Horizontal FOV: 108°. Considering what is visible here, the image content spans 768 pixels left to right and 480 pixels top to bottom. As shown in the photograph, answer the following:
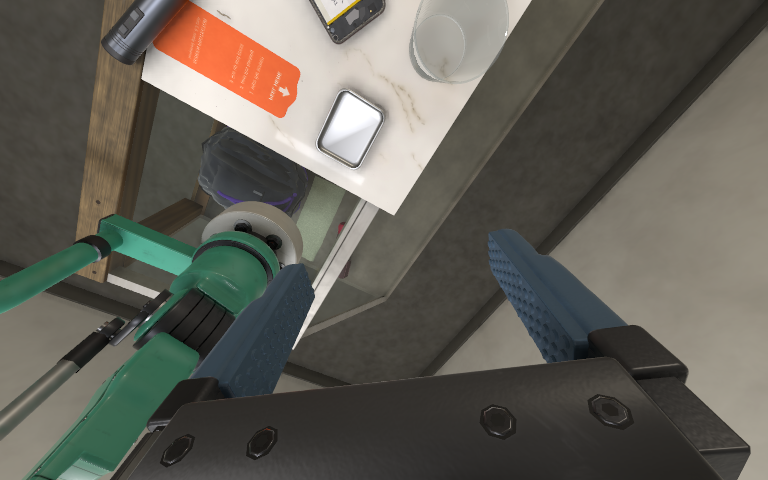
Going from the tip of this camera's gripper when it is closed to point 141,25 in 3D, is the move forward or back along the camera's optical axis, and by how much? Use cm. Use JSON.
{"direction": "forward", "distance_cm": 19.3}

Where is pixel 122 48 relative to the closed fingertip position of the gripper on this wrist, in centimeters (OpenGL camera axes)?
(-30.3, 22.9, -20.2)

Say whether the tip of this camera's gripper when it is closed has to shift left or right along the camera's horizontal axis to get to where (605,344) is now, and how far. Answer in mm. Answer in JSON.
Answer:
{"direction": "right", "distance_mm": 37}

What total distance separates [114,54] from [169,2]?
90 millimetres

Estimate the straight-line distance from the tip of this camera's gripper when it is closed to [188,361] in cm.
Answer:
24.5

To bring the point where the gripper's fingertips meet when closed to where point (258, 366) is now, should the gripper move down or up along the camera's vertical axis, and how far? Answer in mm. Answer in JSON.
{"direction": "down", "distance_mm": 24}

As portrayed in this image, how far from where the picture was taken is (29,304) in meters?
1.298

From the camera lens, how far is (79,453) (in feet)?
0.591

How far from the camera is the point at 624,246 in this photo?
105.0 centimetres

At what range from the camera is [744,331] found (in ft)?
2.290

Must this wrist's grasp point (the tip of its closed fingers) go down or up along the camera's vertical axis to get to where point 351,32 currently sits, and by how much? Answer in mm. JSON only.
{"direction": "up", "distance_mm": 260}

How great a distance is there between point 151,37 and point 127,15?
0.024m

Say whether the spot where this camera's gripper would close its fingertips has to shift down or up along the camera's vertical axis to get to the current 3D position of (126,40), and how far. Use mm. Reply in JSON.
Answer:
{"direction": "up", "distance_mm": 236}

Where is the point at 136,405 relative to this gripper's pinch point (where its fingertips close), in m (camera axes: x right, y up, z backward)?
(-0.191, -0.114, -0.093)

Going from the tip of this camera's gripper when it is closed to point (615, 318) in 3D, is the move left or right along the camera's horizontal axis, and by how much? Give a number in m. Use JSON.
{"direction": "right", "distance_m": 0.044}

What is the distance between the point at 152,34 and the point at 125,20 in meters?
0.023

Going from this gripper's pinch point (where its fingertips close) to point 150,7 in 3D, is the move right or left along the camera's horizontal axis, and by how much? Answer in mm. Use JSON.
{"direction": "left", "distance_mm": 258}

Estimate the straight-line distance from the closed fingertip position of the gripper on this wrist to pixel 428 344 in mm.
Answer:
1715

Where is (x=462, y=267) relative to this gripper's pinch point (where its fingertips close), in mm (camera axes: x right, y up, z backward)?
(399, -131, -1339)

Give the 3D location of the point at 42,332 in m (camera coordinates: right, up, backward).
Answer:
(-1.498, -0.406, -1.242)
